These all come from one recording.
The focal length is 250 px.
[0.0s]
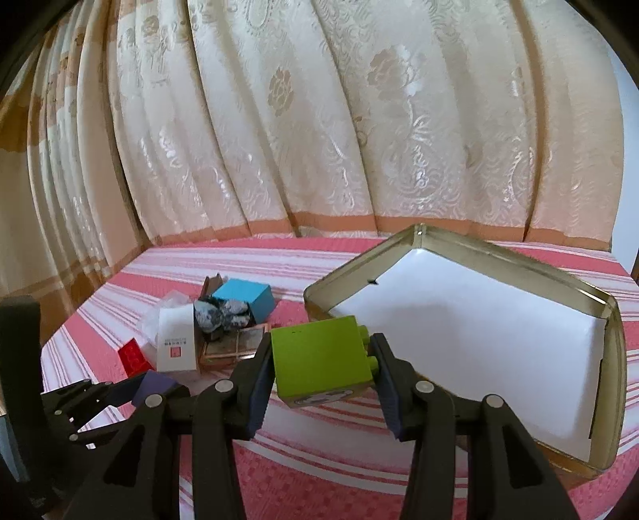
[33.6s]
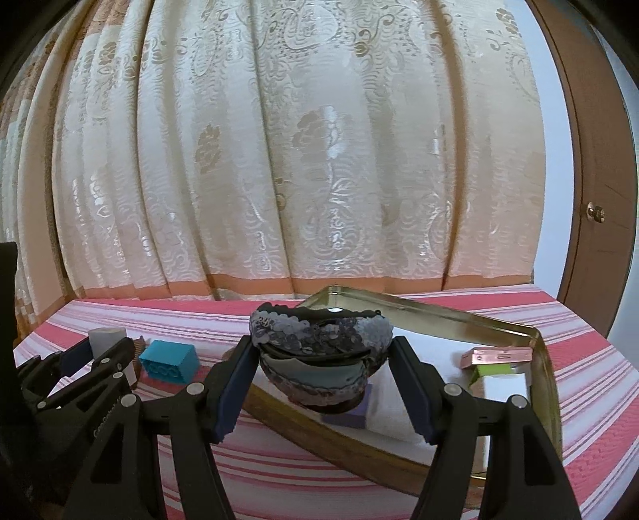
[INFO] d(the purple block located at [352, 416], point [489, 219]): 39.5 cm.
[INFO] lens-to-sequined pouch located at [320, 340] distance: 10.3 cm.
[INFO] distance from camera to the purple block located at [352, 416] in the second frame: 17.2 cm.
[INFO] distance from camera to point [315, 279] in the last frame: 41.6 cm.
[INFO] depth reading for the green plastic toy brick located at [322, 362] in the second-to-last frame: 9.4 cm.
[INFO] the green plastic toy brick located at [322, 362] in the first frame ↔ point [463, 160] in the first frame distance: 34.7 cm.
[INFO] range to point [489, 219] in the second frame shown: 35.9 cm.
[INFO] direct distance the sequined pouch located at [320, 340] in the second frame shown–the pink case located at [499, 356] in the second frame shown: 20.0 cm.
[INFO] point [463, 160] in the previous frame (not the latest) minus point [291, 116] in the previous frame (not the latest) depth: -4.4 cm.
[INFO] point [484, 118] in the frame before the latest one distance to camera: 24.3 cm.
